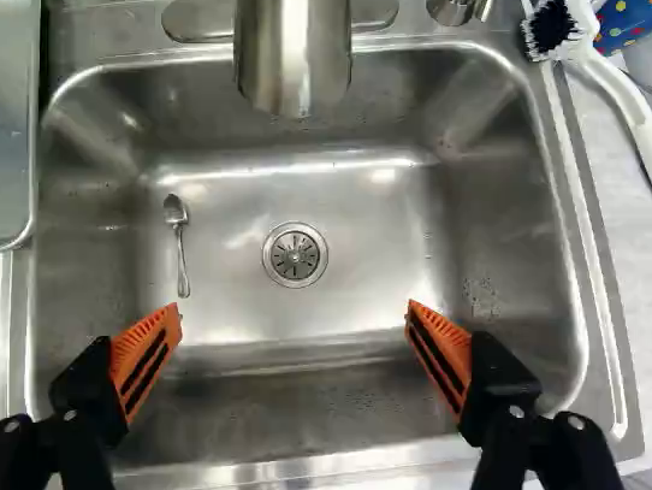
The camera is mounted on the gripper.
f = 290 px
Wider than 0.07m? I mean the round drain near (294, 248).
yes
